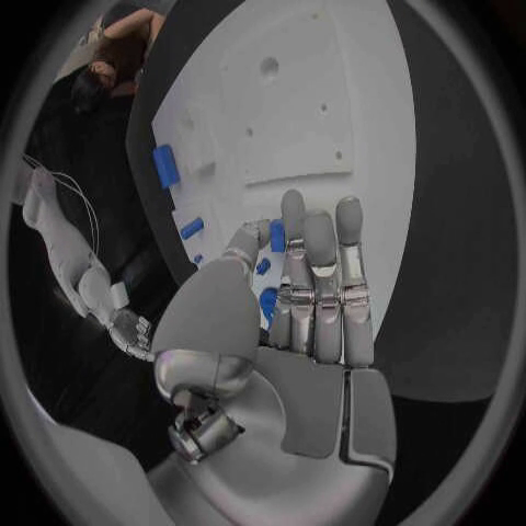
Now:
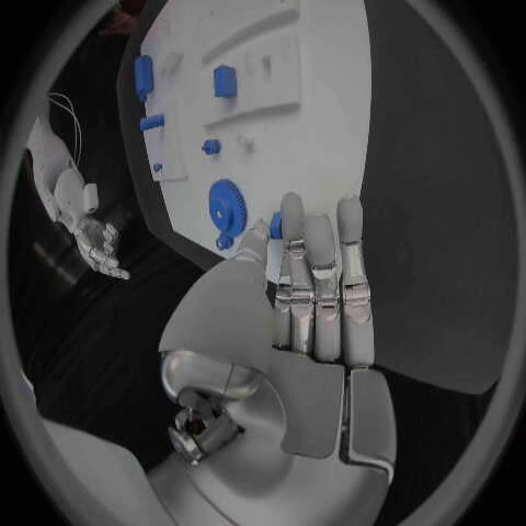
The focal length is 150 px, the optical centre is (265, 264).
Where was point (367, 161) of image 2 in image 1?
[396, 291]
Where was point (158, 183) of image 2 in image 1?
[193, 265]
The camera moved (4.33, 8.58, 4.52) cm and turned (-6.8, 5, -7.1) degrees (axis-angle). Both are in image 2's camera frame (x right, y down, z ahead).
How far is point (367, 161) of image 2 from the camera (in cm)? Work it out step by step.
In image 1: (396, 291)
Lens distortion: too large to triangulate
Depth ≈ 8.8 cm
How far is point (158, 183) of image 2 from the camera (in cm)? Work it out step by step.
In image 1: (193, 265)
Lens distortion: too large to triangulate
Depth ≈ 26.6 cm
